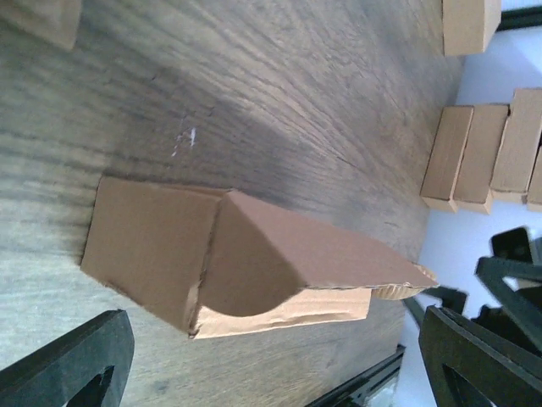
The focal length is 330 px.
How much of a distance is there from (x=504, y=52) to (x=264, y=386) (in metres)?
0.795

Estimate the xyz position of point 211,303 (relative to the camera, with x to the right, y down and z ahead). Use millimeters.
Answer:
(-22, 34, 117)

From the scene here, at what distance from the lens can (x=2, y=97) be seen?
5.46 inches

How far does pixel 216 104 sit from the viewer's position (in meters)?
0.225

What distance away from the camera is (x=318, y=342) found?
1.333ft

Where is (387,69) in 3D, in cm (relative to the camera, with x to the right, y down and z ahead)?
(14.3, -17.3, 41.7)

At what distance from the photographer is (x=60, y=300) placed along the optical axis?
0.171 metres

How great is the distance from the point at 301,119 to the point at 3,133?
218 millimetres

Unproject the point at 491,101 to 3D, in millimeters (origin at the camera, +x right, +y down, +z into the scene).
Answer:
(457, -221, 690)

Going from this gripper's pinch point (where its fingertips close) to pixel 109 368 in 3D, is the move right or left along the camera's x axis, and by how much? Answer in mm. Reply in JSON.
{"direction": "left", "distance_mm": 42}

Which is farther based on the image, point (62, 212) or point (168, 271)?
point (62, 212)

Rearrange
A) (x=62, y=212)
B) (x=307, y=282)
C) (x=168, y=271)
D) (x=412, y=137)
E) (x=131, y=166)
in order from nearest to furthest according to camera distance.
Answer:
(x=307, y=282)
(x=168, y=271)
(x=62, y=212)
(x=131, y=166)
(x=412, y=137)

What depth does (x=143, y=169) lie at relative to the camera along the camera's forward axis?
19.3cm

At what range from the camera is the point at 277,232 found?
119mm

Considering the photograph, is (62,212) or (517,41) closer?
(62,212)

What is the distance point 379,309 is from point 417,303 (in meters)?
0.274

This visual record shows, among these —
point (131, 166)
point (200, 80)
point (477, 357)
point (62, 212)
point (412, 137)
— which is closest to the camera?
point (477, 357)

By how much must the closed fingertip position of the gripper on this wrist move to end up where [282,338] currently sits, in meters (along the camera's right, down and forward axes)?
(0.008, 0.102, 0.247)

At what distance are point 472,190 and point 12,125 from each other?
2.083ft

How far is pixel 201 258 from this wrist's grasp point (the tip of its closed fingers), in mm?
41

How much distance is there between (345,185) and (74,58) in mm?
294

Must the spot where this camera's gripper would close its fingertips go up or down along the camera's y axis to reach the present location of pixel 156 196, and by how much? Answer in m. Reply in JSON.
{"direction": "up", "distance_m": 0.039}

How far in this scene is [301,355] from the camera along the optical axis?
380mm

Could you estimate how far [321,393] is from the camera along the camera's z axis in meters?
0.441

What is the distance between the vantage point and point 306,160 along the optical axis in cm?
31.7

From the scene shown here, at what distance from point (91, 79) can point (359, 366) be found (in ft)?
1.786

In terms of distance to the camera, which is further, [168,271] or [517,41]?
[517,41]
